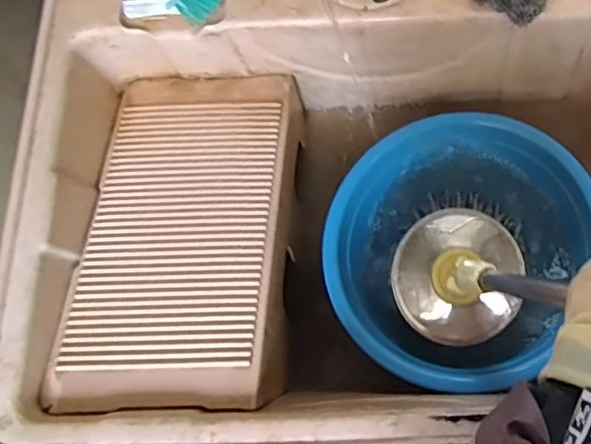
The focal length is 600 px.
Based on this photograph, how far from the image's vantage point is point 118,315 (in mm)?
751

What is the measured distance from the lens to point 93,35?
778mm

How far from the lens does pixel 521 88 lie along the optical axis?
810 millimetres

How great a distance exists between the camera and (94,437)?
657 mm

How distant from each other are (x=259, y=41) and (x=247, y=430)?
1.465 ft

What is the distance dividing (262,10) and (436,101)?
0.944ft

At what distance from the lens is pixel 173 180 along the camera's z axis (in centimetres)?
82.4

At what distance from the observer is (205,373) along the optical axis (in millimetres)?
675

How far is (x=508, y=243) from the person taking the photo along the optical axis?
699 mm

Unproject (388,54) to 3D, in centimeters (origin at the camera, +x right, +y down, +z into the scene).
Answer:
(11.9, -21.4, 75.5)

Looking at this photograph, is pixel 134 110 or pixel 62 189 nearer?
pixel 62 189

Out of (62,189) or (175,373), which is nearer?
(175,373)

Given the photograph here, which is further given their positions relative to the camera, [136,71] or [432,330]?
[136,71]

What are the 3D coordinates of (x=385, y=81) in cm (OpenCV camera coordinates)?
(12.5, -19.4, 81.7)

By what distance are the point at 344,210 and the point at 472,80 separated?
0.861 ft

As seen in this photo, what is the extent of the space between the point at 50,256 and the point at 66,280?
34 mm

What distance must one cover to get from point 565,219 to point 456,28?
0.986 feet

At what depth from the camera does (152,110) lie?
2.777 feet

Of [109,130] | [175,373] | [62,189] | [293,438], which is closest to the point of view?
[293,438]

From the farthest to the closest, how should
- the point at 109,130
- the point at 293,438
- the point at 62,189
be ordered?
the point at 109,130 > the point at 62,189 > the point at 293,438

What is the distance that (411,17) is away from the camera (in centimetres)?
69.0

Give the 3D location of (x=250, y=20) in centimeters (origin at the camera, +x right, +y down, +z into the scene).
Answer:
(-4.9, -23.8, 73.3)

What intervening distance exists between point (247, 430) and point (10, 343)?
26.0cm
